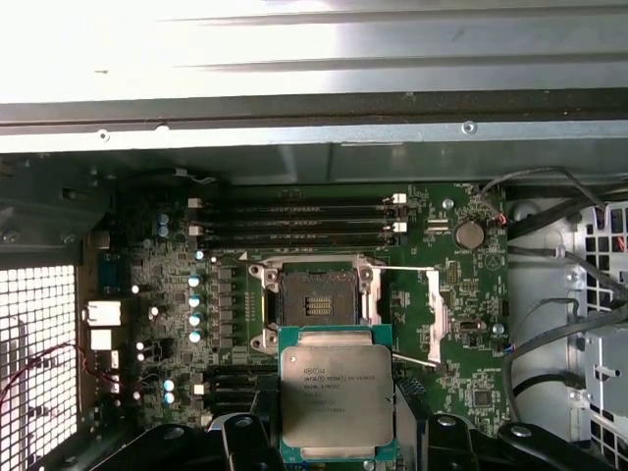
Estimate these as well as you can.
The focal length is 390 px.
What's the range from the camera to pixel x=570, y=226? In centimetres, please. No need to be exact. 30cm
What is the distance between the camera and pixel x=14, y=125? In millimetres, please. 148mm
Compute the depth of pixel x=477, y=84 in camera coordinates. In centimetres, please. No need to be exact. 30cm
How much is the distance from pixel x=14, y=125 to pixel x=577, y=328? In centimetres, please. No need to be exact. 29cm
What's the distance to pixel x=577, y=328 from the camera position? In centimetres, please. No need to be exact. 22cm
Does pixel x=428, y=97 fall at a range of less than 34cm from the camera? yep
